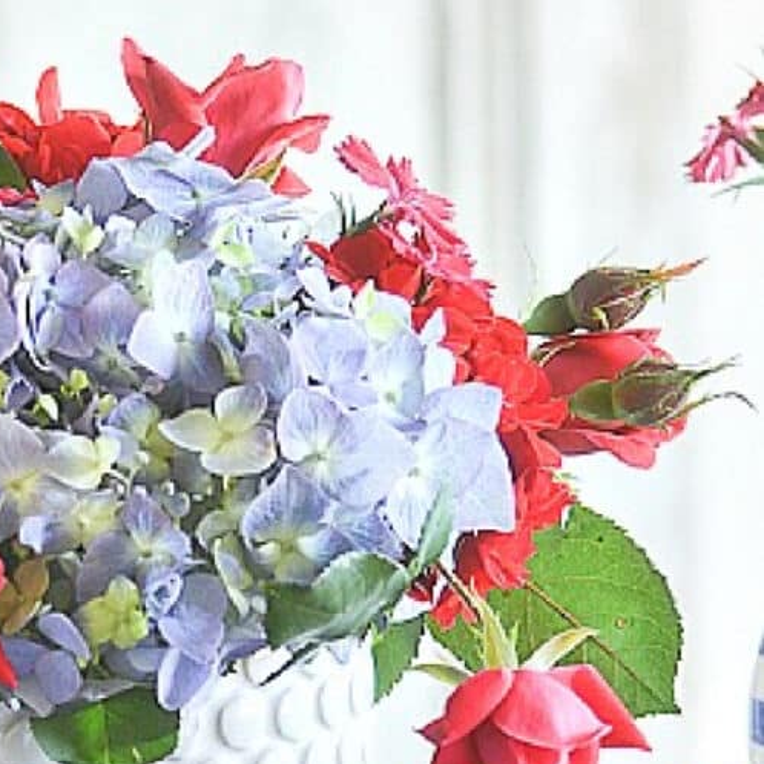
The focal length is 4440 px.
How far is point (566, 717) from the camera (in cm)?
95.1
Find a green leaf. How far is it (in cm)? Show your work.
Location: (596, 602)
Opposite edges: (496, 589), (678, 652)
Span in the image = √((678 - 496)² + (652 - 589)²) = 193 px
True span ≈ 4.6 cm
Distance from the camera = focal length × true span / span in the image = 4440 × 4.6 / 193 = 105.8 cm
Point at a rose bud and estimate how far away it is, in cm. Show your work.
Location: (619, 393)
Opposite edges: (548, 378), (694, 407)
Span in the image = √((694 - 548)² + (407 - 378)²) = 149 px
True span ≈ 3.3 cm
Distance from the camera = focal length × true span / span in the image = 4440 × 3.3 / 149 = 98.3 cm
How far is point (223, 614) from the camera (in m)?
0.895
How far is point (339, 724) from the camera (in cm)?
95.3
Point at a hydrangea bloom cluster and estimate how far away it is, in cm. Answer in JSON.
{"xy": [151, 414], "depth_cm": 89.4}
